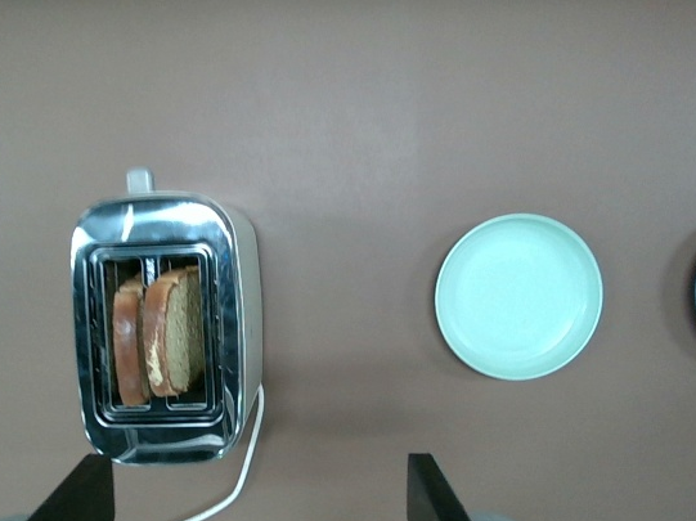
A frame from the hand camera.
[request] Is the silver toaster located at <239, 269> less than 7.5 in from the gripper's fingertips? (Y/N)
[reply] N
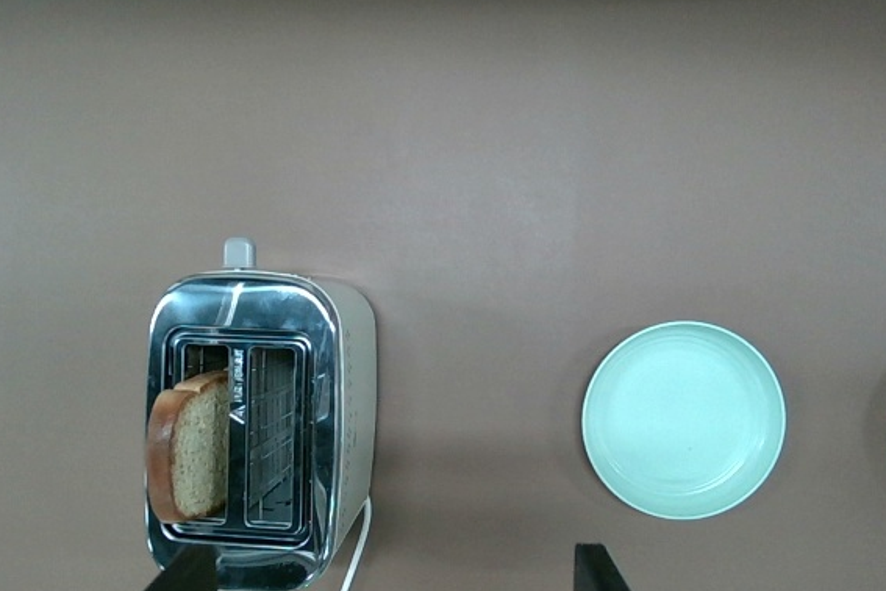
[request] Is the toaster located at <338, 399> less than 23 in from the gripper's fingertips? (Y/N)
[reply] Y
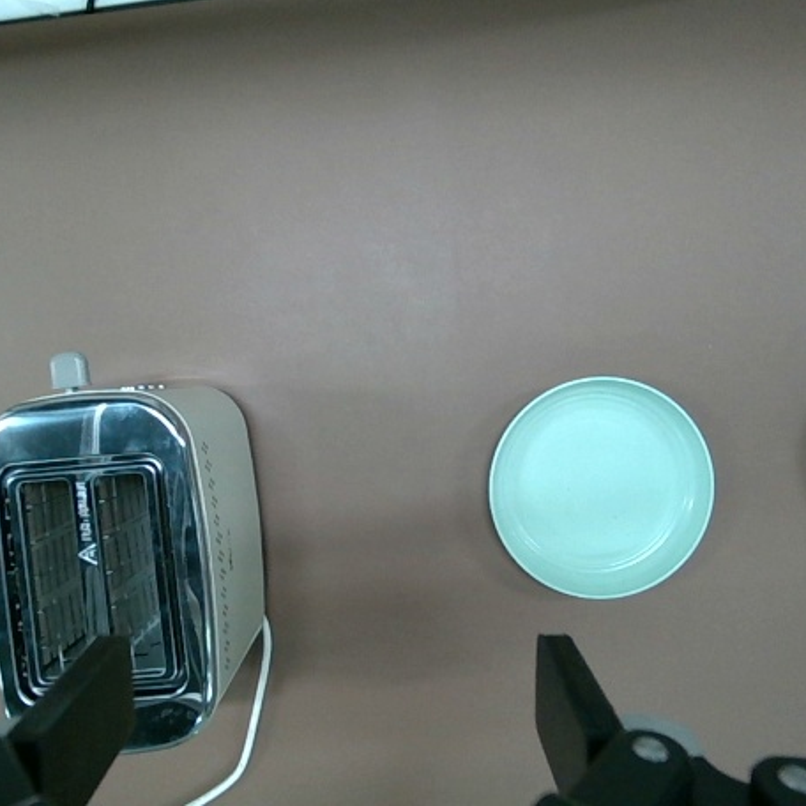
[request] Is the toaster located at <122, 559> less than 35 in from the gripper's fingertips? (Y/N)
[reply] Y
